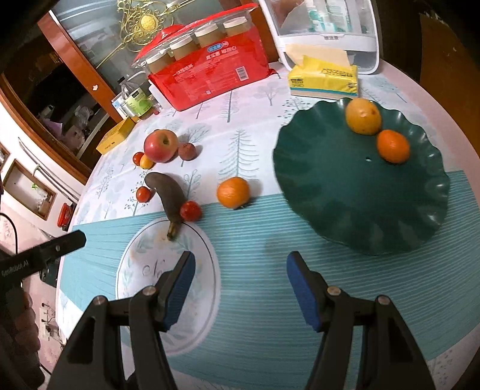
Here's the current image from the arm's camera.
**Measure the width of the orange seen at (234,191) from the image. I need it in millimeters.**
About 38 mm.

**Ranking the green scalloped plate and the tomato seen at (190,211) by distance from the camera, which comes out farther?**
The tomato.

